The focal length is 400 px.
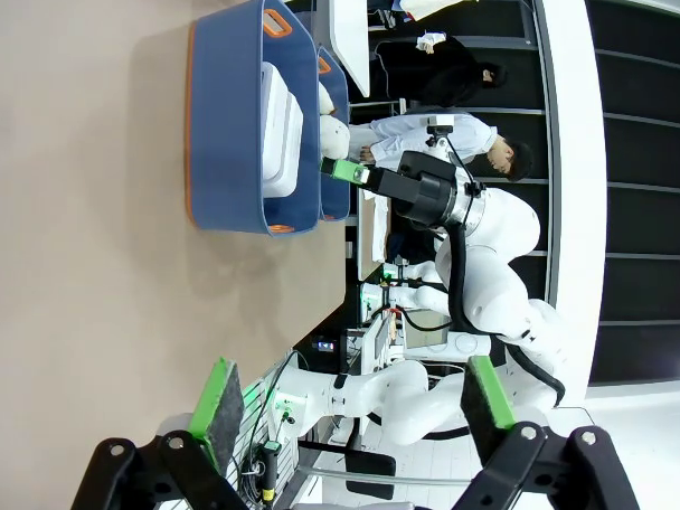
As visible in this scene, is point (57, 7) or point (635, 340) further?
point (635, 340)

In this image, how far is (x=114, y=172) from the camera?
0.313 metres

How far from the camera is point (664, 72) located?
3.360 meters

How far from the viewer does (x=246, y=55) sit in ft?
1.244

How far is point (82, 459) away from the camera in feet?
0.825

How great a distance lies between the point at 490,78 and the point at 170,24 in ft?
10.492

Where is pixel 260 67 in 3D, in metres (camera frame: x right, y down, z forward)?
(-0.082, -0.192, 0.378)

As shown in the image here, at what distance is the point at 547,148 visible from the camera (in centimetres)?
440.1

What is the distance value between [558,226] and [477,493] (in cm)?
474.1

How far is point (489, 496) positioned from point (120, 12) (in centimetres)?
42.7

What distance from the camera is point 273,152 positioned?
1.498ft

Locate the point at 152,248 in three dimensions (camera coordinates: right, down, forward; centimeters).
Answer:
(-18.3, -0.7, 36.6)

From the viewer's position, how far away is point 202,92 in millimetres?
404

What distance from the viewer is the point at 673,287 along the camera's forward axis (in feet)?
11.956

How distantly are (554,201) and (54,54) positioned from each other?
4836mm

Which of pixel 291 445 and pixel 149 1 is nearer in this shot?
pixel 149 1

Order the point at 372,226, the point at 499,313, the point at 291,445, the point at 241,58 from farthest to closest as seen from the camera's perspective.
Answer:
the point at 372,226 → the point at 291,445 → the point at 499,313 → the point at 241,58

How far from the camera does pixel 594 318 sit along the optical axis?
396.6 cm

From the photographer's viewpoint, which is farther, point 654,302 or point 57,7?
point 654,302

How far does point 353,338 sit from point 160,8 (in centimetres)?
215.8

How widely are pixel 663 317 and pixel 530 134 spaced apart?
2800mm

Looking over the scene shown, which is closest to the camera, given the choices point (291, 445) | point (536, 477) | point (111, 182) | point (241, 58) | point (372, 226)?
point (536, 477)

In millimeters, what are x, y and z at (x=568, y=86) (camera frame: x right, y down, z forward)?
(2678, -2011, 3950)
